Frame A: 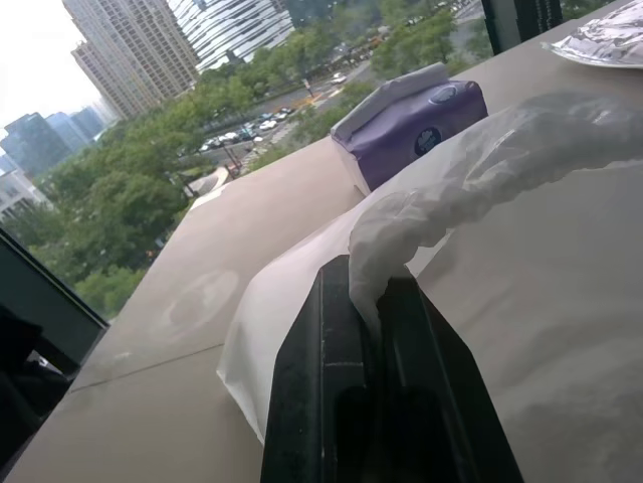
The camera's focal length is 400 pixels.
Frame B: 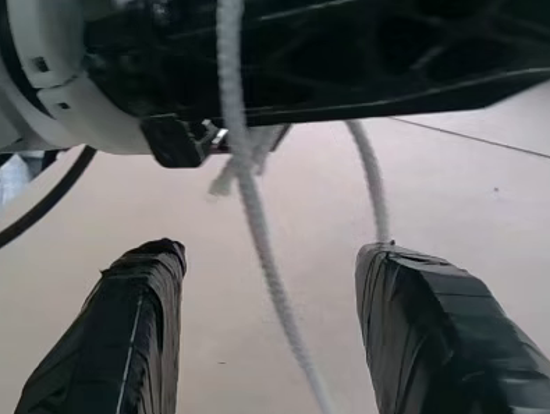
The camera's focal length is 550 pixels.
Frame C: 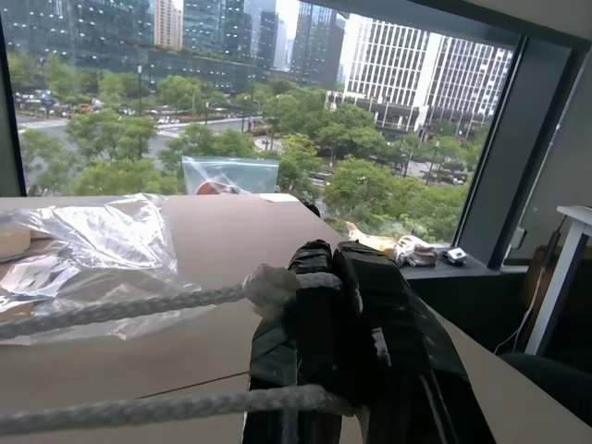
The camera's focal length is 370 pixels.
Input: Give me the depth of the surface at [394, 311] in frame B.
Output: 0.079 meters
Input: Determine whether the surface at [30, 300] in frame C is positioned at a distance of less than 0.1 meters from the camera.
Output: Nope
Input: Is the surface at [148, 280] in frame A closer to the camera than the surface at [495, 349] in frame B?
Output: Nope
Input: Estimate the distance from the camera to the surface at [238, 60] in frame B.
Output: 0.080 meters
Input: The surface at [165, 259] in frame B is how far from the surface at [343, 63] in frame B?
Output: 0.039 meters
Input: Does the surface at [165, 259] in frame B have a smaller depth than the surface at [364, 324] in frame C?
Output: Nope
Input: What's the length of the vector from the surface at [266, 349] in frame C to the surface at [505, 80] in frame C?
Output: 1.606 meters
